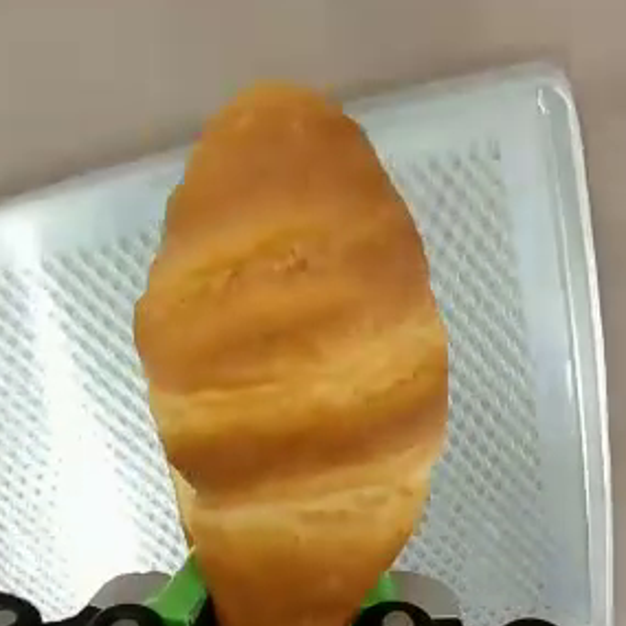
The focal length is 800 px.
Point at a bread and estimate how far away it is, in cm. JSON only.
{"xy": [291, 398], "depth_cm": 10.5}
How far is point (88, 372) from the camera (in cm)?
31.7
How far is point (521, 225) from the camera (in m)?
0.307
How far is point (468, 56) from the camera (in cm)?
28.4
